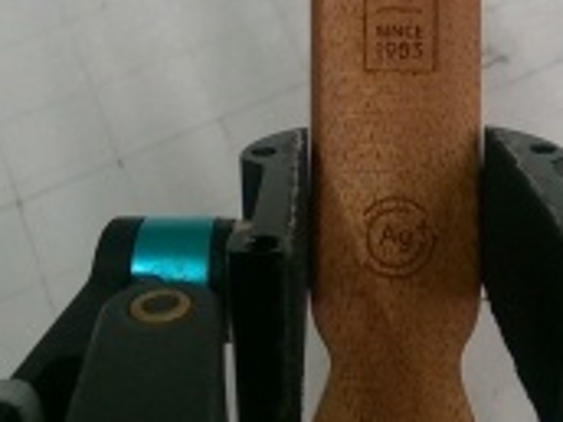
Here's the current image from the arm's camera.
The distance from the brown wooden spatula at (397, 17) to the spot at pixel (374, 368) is 4.2 centimeters.
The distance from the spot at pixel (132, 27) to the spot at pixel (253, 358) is 11.6 centimeters.
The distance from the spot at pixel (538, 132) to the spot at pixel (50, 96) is 11.2 centimeters.
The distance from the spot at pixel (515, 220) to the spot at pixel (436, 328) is 1.6 centimeters.
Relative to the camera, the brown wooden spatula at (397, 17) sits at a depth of 8.3 centimeters.
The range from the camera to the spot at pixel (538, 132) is 15.7 centimeters.
